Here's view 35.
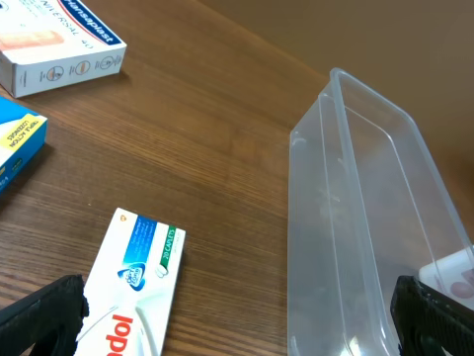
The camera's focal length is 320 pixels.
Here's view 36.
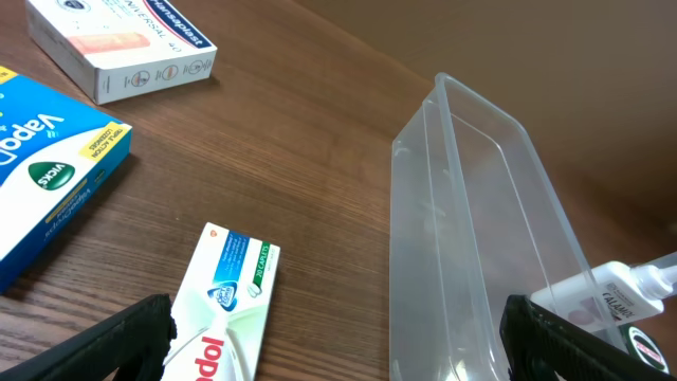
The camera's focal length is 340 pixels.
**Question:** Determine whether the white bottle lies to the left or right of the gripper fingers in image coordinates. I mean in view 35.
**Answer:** right

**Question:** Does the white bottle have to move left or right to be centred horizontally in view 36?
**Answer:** left

